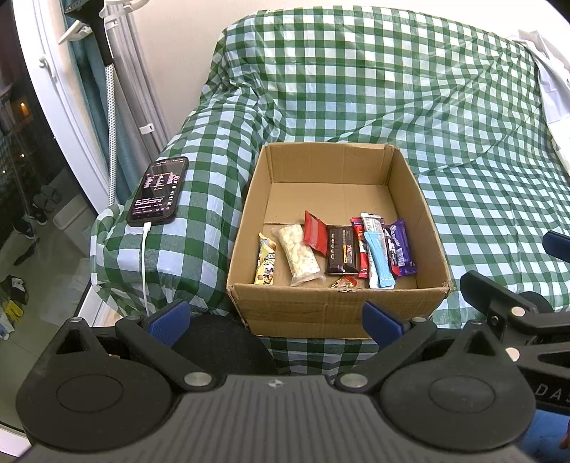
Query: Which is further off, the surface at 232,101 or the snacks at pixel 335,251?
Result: the surface at 232,101
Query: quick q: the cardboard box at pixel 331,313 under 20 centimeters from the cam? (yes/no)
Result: no
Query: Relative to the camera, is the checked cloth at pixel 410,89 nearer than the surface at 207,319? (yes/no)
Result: no
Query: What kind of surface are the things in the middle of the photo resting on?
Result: They are resting on a surface covered with a green-and-white checked cloth.
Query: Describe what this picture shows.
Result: A black robot gripper is in front of an open cardboard box holding several colourful packets, with a dark handheld device on a cable lying to the left of the box.
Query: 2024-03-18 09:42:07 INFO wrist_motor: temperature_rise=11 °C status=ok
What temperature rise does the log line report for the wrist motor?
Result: The log line reports a temperature rise of 11 °C.
